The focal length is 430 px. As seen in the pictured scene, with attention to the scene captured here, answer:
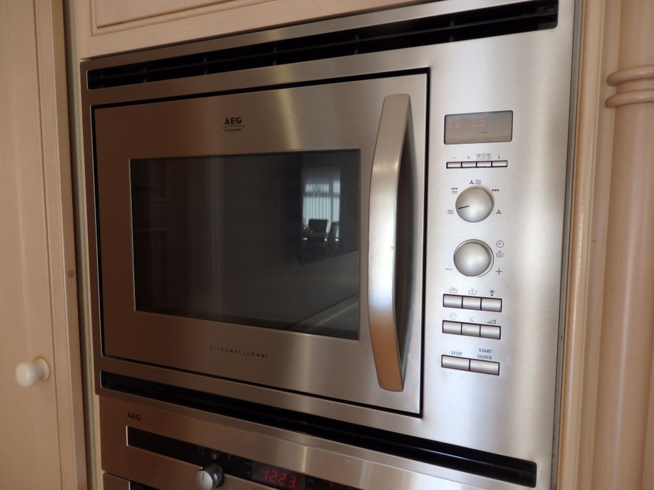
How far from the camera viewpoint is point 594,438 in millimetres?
475

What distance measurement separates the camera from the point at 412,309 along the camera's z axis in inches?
21.3

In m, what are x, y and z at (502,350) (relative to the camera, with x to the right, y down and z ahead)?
(0.21, 0.12, 0.51)

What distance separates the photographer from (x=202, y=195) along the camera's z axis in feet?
2.27

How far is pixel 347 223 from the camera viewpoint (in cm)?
57

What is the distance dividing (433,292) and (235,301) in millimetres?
313

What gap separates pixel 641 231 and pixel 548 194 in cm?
9

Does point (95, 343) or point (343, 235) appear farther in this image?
point (95, 343)

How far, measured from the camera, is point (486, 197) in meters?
0.49

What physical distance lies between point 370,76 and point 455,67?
10 cm

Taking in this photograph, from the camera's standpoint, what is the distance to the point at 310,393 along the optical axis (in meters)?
0.62

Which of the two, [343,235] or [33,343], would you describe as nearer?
[343,235]

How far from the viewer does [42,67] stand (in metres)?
0.79

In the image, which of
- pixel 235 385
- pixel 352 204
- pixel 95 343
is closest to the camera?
pixel 352 204

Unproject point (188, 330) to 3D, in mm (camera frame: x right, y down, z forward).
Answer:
(-229, 141, 715)

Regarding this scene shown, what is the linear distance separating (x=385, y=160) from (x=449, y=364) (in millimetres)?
258

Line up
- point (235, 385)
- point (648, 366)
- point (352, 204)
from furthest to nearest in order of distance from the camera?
point (235, 385) → point (352, 204) → point (648, 366)

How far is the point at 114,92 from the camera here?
0.75 metres

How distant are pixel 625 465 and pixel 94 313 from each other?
843 mm

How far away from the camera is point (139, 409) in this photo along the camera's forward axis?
78cm

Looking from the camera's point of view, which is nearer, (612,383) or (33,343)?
(612,383)

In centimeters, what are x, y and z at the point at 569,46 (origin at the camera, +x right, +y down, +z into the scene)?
(26, -21, 46)

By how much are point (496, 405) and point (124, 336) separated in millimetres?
630
